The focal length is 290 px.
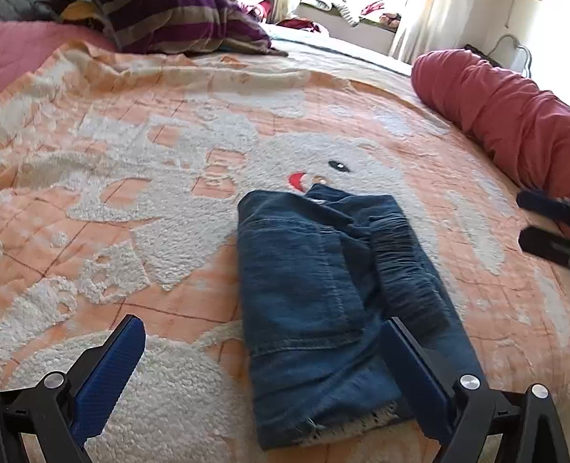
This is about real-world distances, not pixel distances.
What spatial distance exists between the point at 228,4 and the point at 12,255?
0.847 metres

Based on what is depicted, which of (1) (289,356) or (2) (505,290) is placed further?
(2) (505,290)

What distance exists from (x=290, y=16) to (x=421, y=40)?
4.267ft

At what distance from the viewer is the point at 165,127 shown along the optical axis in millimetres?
370

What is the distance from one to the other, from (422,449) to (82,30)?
34.60 inches

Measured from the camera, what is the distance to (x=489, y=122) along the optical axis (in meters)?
0.613

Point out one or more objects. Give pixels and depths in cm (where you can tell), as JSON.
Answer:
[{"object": "striped pillow", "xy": [174, 12], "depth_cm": 50.1}, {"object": "red bolster", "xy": [516, 116]}]

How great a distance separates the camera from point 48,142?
0.286m

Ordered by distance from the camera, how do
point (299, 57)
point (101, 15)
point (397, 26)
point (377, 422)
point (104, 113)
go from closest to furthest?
point (377, 422), point (104, 113), point (101, 15), point (299, 57), point (397, 26)

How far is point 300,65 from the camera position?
0.776 metres

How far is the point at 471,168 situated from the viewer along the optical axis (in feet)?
1.817

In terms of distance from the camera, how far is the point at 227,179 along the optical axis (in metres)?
0.318

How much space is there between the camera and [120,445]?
4.51 inches

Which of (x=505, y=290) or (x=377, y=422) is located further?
(x=505, y=290)

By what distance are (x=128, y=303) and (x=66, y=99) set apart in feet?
1.376

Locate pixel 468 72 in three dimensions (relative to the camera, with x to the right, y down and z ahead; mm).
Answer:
(546, -464, 639)

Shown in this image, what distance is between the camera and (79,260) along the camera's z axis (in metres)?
0.193

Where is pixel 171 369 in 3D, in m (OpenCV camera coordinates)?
(-0.070, 0.087, 0.159)
